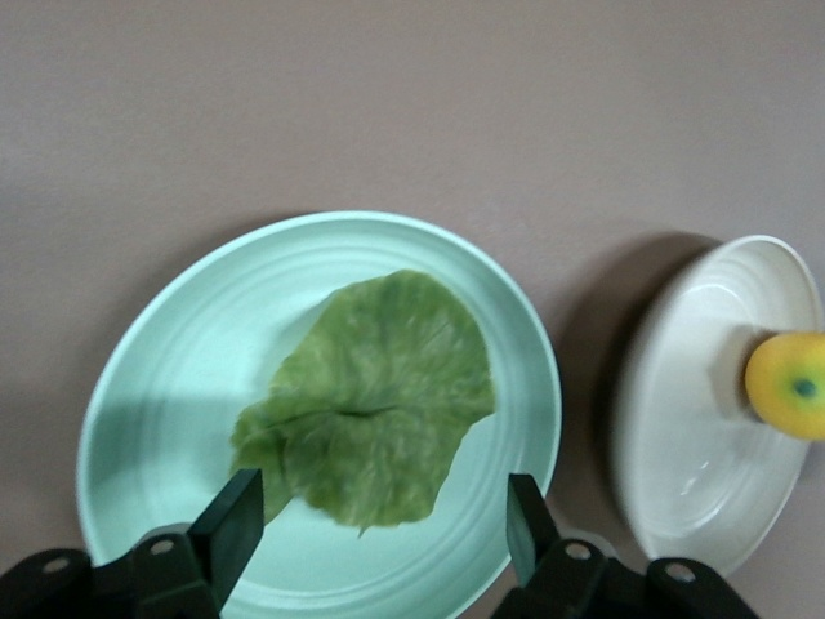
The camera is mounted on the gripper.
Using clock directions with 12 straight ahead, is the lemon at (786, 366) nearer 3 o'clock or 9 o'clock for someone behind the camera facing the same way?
3 o'clock

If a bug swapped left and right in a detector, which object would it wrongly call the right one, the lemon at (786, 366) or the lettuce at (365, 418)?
the lettuce

